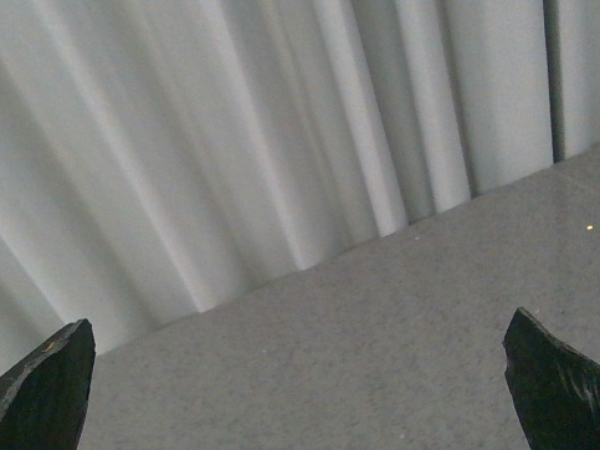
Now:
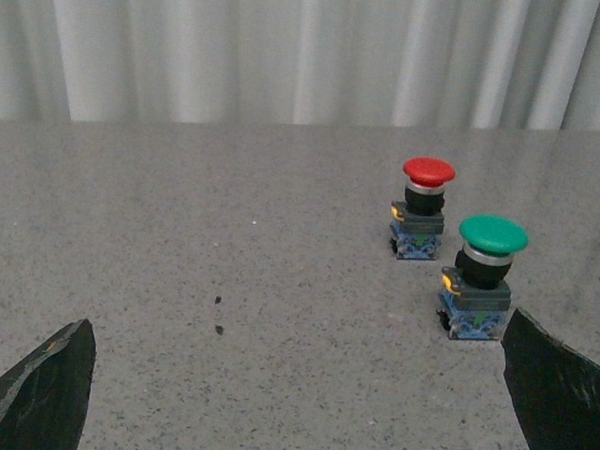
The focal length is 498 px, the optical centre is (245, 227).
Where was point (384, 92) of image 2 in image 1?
[274, 247]
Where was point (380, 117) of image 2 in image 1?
[282, 269]
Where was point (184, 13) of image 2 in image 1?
[34, 272]
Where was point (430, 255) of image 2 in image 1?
out of view
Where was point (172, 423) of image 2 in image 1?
out of view
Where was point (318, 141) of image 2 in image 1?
[225, 337]
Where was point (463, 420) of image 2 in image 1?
out of view
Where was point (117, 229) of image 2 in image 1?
out of view
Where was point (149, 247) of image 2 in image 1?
out of view
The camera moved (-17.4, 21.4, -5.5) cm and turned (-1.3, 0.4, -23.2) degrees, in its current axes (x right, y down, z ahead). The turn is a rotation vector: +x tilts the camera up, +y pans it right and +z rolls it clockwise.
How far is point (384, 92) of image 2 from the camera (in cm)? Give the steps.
In image 1: (274, 247)
Lens distortion: small
Without the rotation = (274, 247) rotated by (1.3, -0.4, 23.2) degrees = (263, 245)
Parallax in y = 245 - 92 = 153 px
Pixels from centre = 245 - 227 = 18 px
Depth = (focal length * move down - pixels from centre * move ahead) / parallax = (498 * 21.4 - 18 * (-5.5)) / 153 = (10657.2 - (-99)) / 153 = 10756.2 / 153 = 70.3 cm
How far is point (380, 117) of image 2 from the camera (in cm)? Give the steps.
In image 1: (282, 269)
Lens distortion: small
Without the rotation = (282, 269) rotated by (1.3, -0.4, 23.2) degrees = (261, 268)
Parallax in y = 268 - 117 = 151 px
Pixels from centre = 268 - 227 = 41 px
Depth = (focal length * move down - pixels from centre * move ahead) / parallax = (498 * 21.4 - 41 * (-5.5)) / 151 = (10657.2 - (-225.5)) / 151 = 10882.7 / 151 = 72.1 cm
